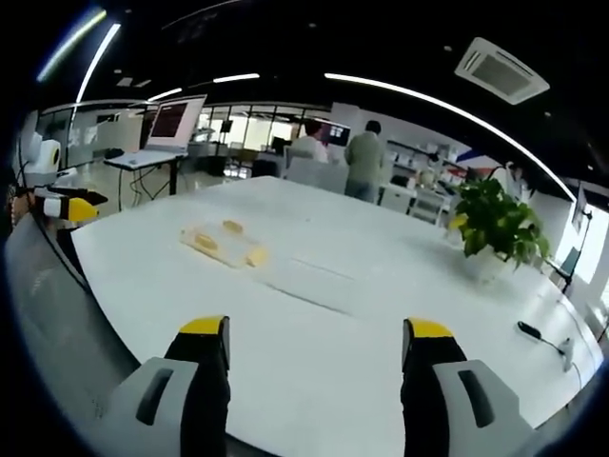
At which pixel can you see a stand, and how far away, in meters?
(224, 246), 0.385 meters

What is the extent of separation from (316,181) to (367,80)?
3540 mm

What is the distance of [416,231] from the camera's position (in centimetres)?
84.3

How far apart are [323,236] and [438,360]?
19.78 inches

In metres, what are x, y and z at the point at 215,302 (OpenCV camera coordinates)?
(-0.139, 0.102, 0.256)

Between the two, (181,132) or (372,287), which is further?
(181,132)

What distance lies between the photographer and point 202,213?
52.6 centimetres

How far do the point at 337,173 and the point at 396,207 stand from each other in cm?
184.0

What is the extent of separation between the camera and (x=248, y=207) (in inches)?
26.12

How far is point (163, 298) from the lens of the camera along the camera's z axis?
0.225m

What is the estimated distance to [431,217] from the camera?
285.6cm

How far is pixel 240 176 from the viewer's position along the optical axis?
4591 mm

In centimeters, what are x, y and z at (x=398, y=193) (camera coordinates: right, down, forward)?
(135.4, -59.5, 290.9)

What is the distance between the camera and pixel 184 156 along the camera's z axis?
1.952 ft

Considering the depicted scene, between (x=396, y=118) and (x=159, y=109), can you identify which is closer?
(x=159, y=109)

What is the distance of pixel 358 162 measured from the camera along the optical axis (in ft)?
8.288

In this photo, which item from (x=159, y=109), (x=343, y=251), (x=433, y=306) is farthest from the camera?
(x=159, y=109)

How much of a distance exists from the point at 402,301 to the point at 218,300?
1.078ft
